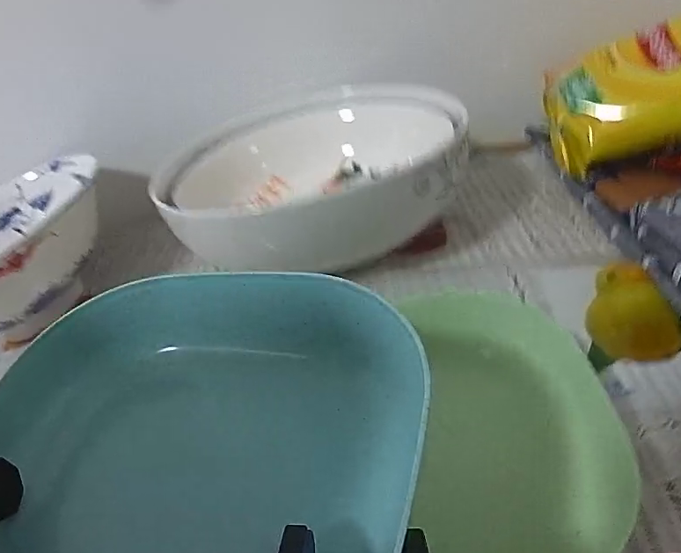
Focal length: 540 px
Input: For this photo, is the spot at [400, 117] or the spot at [611, 369] closer to the camera?
Output: the spot at [611, 369]
Input: please estimate depth for the spot at [614, 4]
In meters, please.
Output: ~0.373 metres
Input: Compare the depth of the spot at [538, 26] and the spot at [296, 350]; which is closer to the camera?
Output: the spot at [296, 350]
Input: Next: depth of the spot at [54, 130] minus depth of the spot at [576, 490]. In meters, please.
Output: ~0.244 metres
Input: How far is the spot at [576, 490] away from the spot at [296, 350]? In meters, please.
Output: ~0.107 metres
